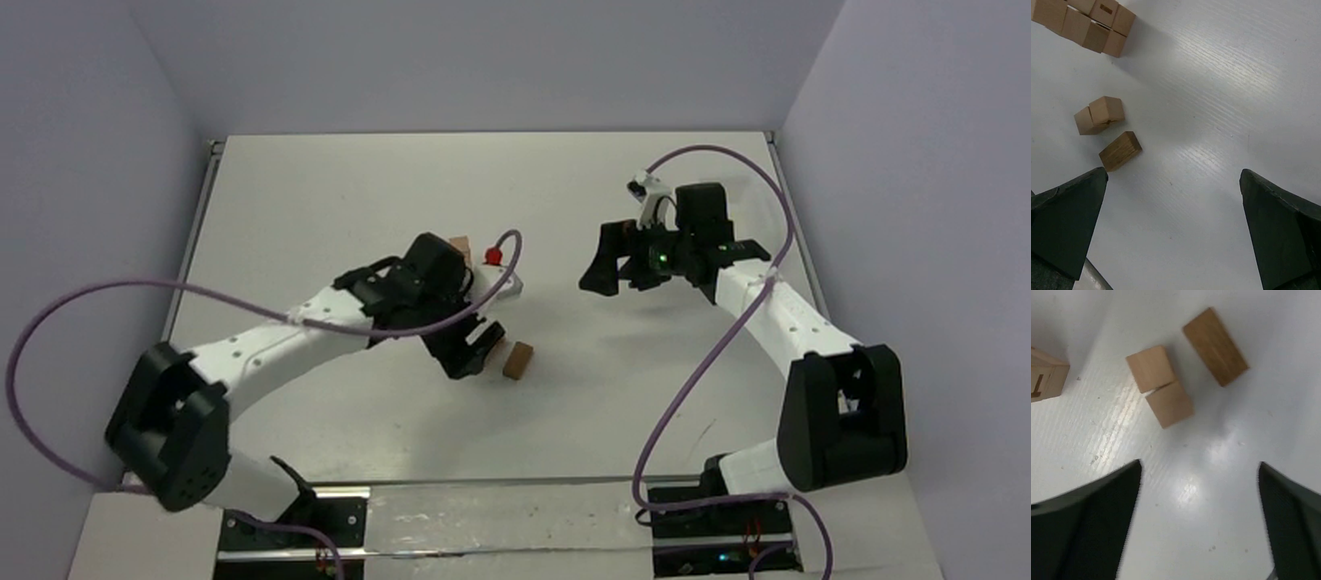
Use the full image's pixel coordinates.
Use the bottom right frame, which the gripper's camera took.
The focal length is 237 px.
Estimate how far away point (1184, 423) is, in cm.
22.7
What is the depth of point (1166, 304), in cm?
19.9
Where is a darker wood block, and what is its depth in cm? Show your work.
Location: (1214, 346)
Edges: (1195, 317), (1237, 377)
Apparent size = √((1237 − 1195)² + (377 − 317)²) = 73 px
Actual size ≈ 6.0 cm
Depth = focal length × actual size ÷ apparent size = 237 × 6.0 ÷ 73 = 19.5 cm
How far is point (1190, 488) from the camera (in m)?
0.25
